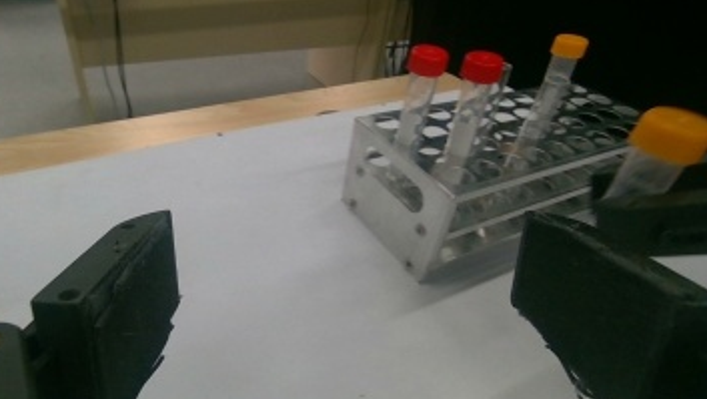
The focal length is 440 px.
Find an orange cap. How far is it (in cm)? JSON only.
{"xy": [673, 133], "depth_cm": 14.1}
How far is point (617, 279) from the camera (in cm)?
7.1
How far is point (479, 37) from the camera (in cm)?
129.8
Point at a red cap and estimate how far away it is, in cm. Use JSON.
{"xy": [481, 71], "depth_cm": 23.8}
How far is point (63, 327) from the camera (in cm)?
6.4
